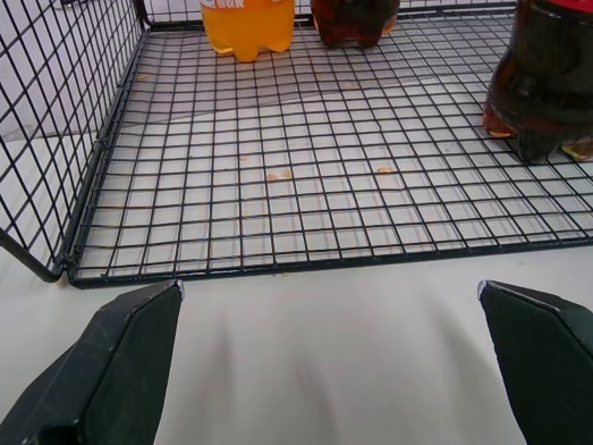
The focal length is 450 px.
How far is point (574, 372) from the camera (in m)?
0.071
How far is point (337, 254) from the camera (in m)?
0.178
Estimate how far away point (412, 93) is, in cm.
27.3
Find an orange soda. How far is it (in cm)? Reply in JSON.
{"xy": [242, 27], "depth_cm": 27.6}
